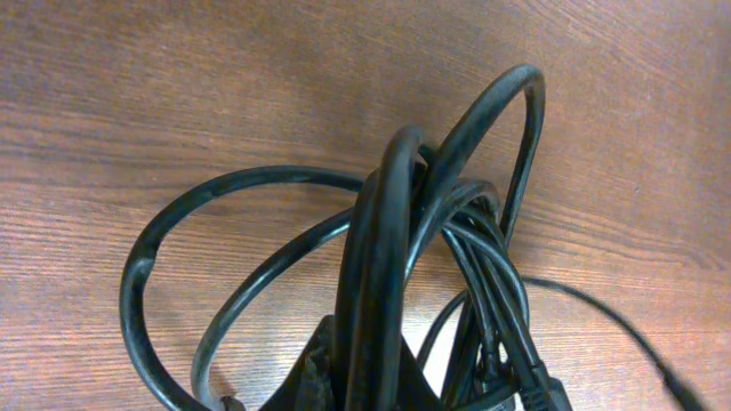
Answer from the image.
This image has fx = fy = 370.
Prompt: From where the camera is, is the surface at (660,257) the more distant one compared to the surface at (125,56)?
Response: Yes

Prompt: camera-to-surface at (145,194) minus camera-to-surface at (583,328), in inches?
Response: Close to -6.1 in.

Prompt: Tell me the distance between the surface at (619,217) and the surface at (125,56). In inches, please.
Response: Best guess: 15.2 in.

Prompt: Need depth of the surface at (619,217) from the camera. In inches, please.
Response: Approximately 13.2 in.

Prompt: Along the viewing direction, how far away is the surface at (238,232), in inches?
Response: About 7.2 in from the camera.

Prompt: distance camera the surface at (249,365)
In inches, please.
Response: The surface at (249,365) sits about 7.4 in away.

